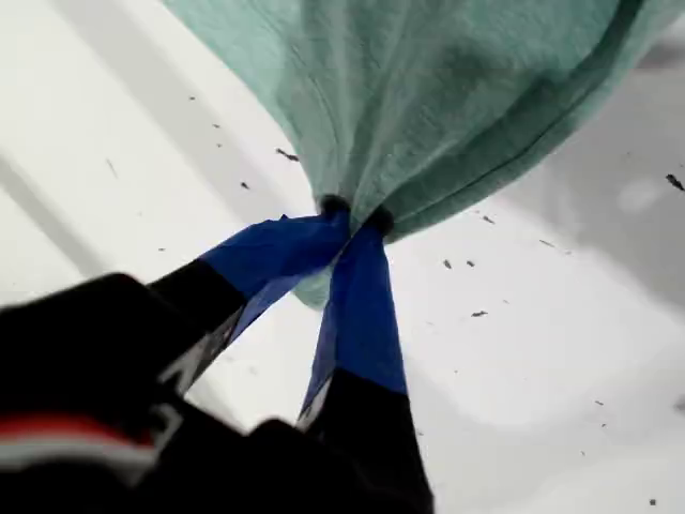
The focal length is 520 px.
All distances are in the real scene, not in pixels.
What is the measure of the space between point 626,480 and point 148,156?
23.4 cm

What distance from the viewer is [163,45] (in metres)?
0.180

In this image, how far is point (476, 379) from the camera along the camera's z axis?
214mm

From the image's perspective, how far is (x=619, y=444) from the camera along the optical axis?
201 mm

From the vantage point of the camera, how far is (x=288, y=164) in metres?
0.187

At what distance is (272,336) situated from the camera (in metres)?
0.263

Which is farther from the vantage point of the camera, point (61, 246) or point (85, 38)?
point (61, 246)

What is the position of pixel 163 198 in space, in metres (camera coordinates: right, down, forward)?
(-0.078, -0.026, 0.232)

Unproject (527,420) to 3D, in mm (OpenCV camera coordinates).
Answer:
(77, 66, 215)

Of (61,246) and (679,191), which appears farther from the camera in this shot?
(61,246)

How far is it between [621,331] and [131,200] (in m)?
0.207

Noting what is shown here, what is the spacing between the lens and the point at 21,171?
27.5 cm

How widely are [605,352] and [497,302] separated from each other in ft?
0.125

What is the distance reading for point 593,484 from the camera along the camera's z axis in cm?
22.1

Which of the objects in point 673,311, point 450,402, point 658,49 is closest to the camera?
point 658,49

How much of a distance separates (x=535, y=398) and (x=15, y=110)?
261 millimetres

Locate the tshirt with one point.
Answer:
(429, 95)

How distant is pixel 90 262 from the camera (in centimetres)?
29.8
